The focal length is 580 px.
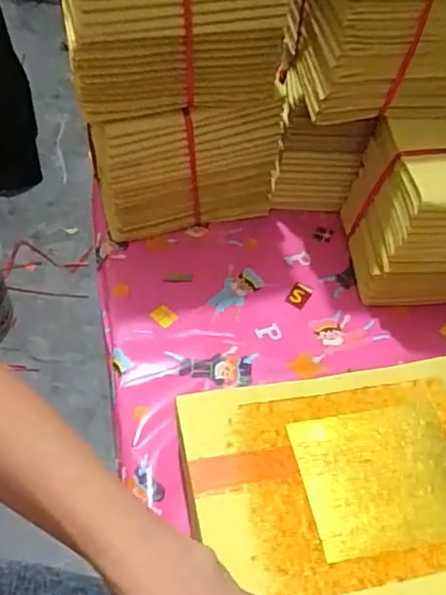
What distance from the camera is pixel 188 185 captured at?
0.531 m

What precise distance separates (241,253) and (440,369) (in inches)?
8.76

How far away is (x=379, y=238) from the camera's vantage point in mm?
483

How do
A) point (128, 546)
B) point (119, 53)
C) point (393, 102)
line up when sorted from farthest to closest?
point (393, 102) > point (119, 53) > point (128, 546)

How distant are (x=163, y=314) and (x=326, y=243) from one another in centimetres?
18.3

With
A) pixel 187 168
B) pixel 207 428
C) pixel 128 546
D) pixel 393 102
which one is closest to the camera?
pixel 128 546

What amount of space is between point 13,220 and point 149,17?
4.302 feet

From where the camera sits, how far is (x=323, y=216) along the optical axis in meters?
0.600

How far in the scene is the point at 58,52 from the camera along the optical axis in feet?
6.744

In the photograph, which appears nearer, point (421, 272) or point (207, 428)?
point (207, 428)

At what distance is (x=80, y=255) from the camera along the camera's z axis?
4.953ft

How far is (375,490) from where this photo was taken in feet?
1.190

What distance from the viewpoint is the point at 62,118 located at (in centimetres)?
180.6

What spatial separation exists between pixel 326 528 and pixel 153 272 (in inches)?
11.22

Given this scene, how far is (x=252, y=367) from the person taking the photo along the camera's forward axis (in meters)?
0.486

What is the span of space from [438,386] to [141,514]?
0.764ft

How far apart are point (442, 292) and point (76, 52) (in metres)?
0.359

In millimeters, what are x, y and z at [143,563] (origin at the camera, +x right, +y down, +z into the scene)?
(-37, 124, 270)

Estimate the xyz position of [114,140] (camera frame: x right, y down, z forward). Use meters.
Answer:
(-0.087, -0.127, 0.467)

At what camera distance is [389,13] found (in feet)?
1.319

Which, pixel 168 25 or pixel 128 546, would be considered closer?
pixel 128 546

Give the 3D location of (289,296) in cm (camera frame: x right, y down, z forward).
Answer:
(6.0, -0.1, 53.3)
